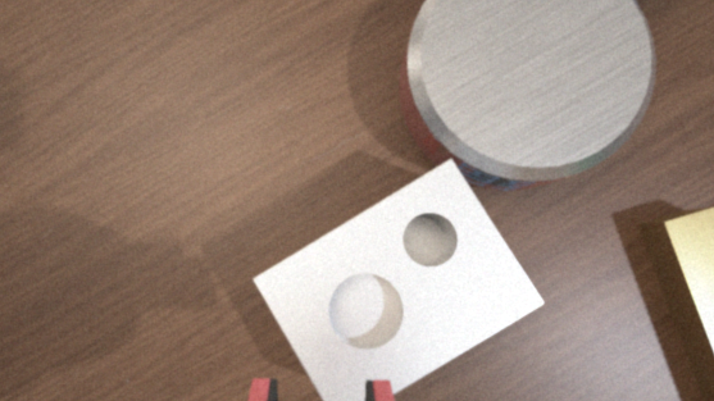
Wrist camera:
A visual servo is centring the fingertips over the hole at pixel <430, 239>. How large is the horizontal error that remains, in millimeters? About 47mm.
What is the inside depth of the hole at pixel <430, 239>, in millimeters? About 21mm.
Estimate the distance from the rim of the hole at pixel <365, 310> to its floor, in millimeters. About 8mm.
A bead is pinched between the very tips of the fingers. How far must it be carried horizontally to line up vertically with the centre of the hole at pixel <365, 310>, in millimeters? About 17mm.
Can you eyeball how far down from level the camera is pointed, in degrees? About 84°.
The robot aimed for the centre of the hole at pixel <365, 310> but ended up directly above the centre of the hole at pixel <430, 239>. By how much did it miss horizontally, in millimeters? About 30mm.
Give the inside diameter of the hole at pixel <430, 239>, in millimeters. About 17mm.
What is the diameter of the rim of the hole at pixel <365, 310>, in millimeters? About 24mm.
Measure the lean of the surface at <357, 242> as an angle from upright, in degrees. About 90°.
